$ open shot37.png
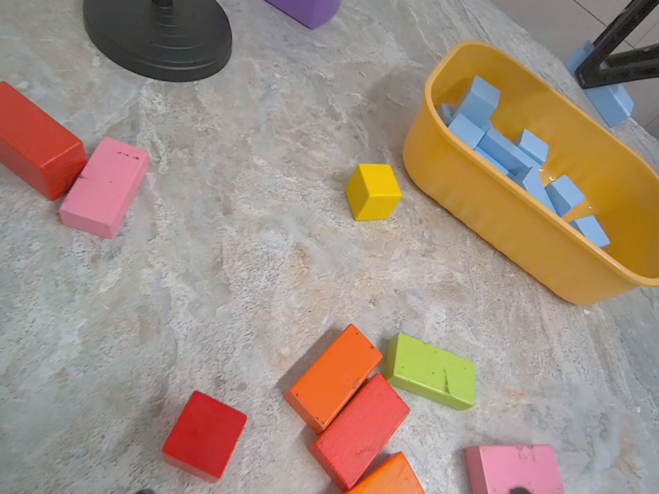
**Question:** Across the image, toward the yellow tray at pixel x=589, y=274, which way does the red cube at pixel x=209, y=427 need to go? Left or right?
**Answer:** right

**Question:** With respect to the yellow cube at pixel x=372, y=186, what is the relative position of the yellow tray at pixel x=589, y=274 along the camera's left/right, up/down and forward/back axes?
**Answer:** 16.7 cm to the right, 5.9 cm down, 1.9 cm forward

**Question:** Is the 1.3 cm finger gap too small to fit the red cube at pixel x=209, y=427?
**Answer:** yes

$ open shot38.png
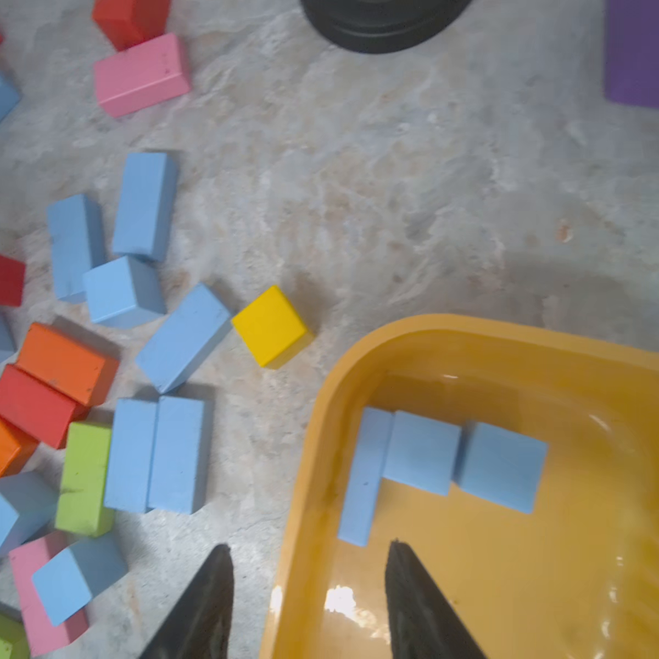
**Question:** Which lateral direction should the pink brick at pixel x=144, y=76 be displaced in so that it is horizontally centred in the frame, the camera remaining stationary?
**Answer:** right

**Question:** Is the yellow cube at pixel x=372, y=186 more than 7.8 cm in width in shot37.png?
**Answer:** no

